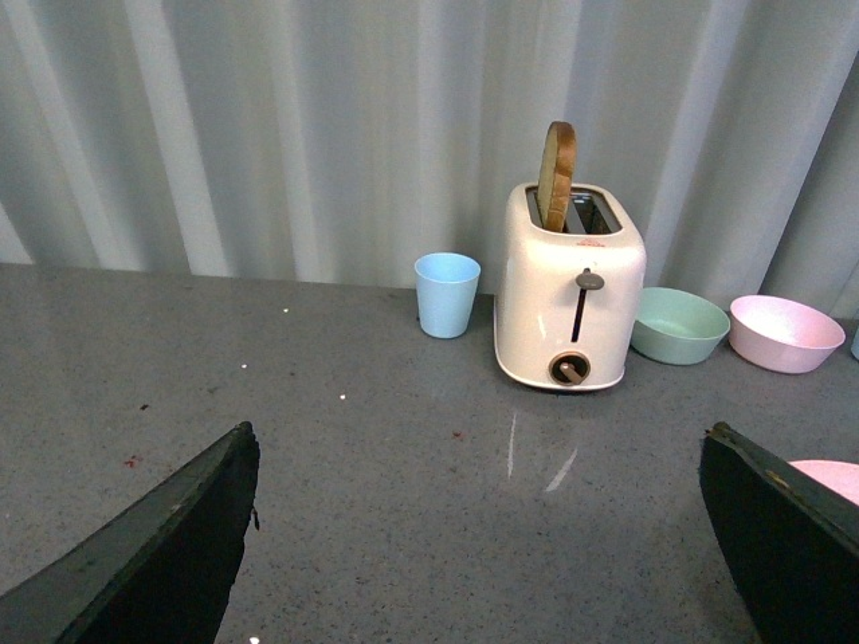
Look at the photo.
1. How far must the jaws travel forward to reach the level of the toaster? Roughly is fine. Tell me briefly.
That'd be 37 cm.
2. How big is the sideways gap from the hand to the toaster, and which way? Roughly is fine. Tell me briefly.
Roughly 12 cm to the right for the toaster.
